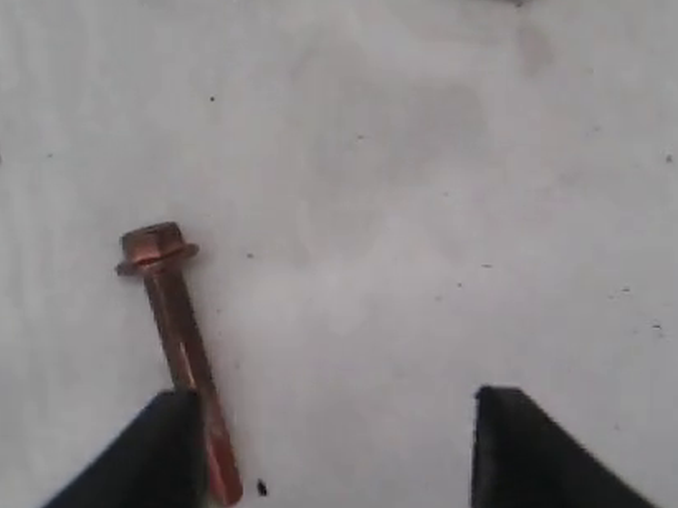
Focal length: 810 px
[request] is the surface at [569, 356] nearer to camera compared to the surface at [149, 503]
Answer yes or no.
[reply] no
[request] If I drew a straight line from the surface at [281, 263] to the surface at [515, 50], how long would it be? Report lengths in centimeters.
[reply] 9.9 cm
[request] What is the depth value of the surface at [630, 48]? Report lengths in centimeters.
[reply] 26.4 cm
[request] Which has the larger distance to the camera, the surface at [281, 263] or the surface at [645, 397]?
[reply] the surface at [645, 397]
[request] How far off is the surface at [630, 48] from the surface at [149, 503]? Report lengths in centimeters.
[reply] 22.9 cm
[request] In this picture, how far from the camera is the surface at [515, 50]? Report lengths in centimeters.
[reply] 24.9 cm
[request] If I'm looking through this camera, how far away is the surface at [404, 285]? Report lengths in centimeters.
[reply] 23.5 cm
